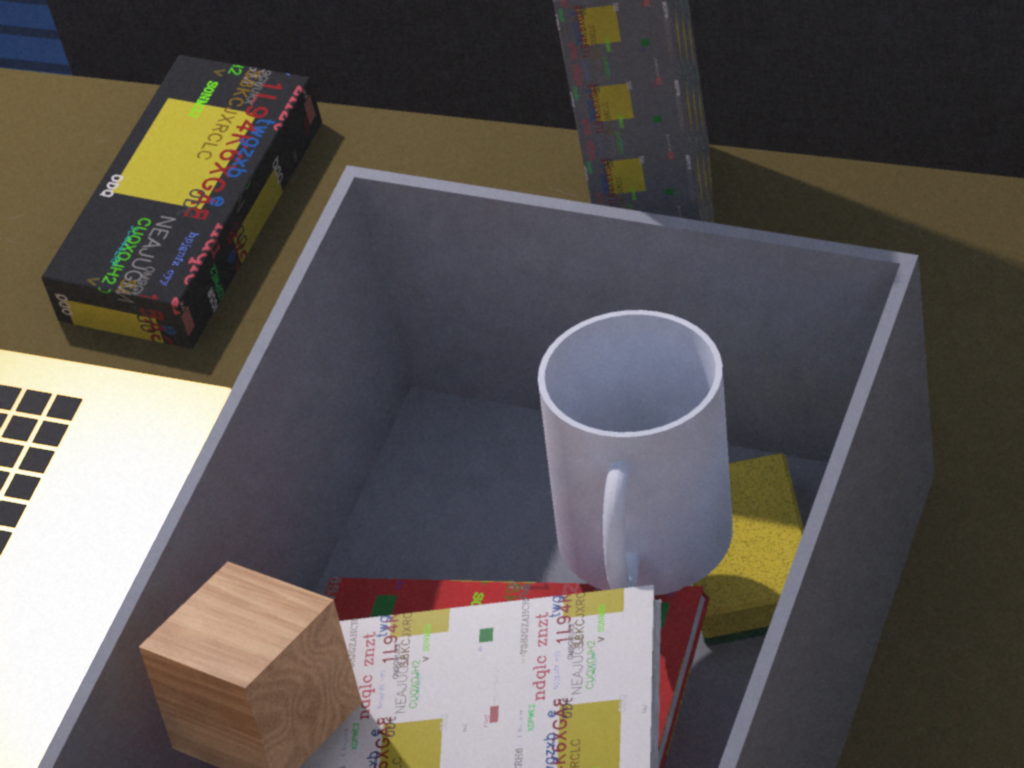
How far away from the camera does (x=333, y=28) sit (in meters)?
2.175

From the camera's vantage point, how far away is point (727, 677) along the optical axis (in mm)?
1546

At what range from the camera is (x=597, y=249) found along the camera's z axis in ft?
5.096

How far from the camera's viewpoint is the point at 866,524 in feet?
4.844

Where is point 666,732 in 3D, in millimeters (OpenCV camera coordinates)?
(72, 163, 1449)

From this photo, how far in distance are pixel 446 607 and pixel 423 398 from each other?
18.6 cm

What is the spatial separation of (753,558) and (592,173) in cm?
21.0

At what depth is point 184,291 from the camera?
1724 mm

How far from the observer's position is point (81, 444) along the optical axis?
1.698m

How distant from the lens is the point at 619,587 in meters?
1.428

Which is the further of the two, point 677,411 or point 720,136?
point 720,136

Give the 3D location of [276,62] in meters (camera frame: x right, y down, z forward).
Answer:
(-0.169, -0.231, 2.221)

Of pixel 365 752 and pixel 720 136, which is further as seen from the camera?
pixel 720 136

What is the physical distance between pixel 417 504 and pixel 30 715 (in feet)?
0.759

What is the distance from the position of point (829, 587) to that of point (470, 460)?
0.295 meters

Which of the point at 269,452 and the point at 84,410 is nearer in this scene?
the point at 269,452

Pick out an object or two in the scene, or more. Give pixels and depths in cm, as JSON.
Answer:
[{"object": "cube", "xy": [251, 672], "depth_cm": 135.1}, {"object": "mug", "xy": [640, 478], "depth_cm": 142.7}]

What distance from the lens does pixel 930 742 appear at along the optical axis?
1.507 metres
